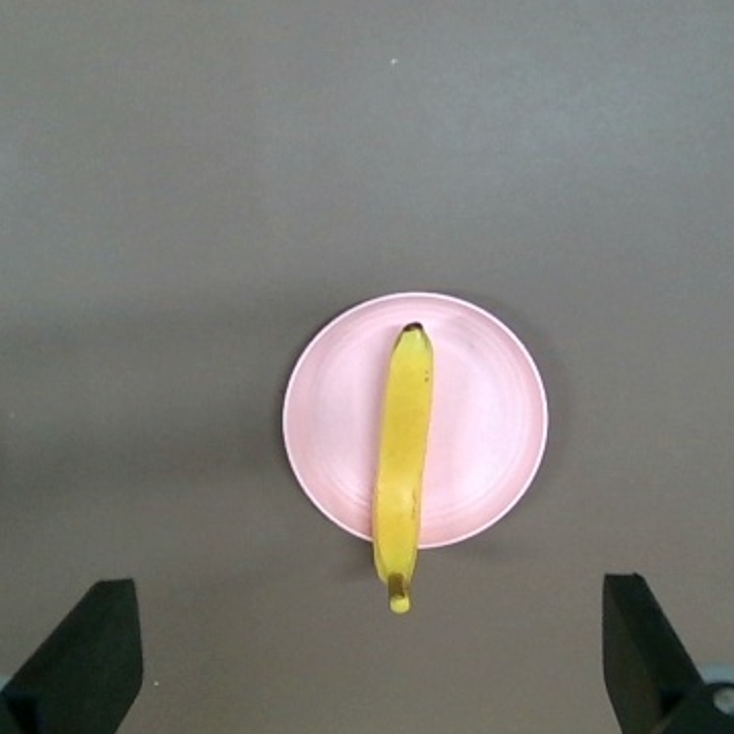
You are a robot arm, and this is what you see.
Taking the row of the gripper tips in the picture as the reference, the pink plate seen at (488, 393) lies above it.
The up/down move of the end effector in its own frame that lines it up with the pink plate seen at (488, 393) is 5.9 centimetres down.
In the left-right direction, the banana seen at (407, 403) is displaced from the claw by 0.3 centimetres to the right.
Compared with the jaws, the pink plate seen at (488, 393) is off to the right.
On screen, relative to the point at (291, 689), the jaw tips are higher.
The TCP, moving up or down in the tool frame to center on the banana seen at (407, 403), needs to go 6.0 centimetres down.
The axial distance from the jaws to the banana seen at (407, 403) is 40.5 centimetres.
